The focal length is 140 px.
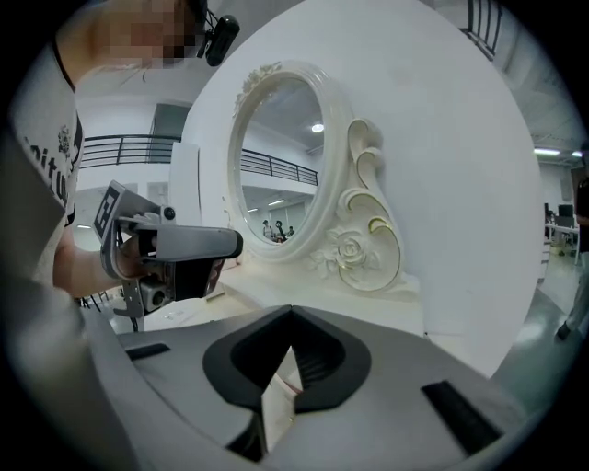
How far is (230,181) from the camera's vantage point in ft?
1.681

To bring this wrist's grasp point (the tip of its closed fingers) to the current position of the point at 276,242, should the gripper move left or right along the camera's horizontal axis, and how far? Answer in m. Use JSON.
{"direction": "left", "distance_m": 0.050}

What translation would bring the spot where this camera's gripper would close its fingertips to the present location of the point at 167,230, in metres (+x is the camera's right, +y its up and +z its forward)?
(-0.092, 0.057, -0.021)

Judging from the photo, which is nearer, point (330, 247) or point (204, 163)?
point (330, 247)

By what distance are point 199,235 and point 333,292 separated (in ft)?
0.868

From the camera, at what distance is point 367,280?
223 mm

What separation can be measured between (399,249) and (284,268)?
273 millimetres

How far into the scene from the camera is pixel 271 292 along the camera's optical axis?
329 millimetres

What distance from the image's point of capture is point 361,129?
18.3 centimetres

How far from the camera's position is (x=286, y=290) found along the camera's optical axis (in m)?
0.329

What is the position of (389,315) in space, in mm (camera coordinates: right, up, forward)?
(149, -127, 179)

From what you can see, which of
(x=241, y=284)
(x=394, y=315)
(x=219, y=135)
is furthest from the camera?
(x=219, y=135)

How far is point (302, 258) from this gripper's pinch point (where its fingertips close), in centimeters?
21.5

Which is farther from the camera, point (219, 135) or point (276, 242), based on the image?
point (219, 135)

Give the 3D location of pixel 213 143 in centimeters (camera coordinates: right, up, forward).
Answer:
(-55.3, 61.7, 74.9)

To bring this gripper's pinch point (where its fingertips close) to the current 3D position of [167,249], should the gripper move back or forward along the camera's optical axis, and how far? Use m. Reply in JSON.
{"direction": "back", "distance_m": 0.022}

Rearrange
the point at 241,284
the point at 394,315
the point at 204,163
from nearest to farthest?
the point at 394,315 → the point at 241,284 → the point at 204,163

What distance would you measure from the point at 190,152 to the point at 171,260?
1.404 metres

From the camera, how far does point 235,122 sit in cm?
43.8

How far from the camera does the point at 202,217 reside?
1.044 m

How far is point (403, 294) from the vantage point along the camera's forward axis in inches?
7.37

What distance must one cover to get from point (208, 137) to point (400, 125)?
1.185 metres

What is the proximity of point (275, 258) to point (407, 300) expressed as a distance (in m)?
0.311

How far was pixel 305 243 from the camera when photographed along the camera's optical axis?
0.977 ft

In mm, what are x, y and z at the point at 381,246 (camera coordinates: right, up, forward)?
(137, -19, 203)

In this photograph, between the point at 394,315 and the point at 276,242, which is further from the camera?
the point at 276,242

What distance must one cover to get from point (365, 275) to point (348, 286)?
0.149 feet
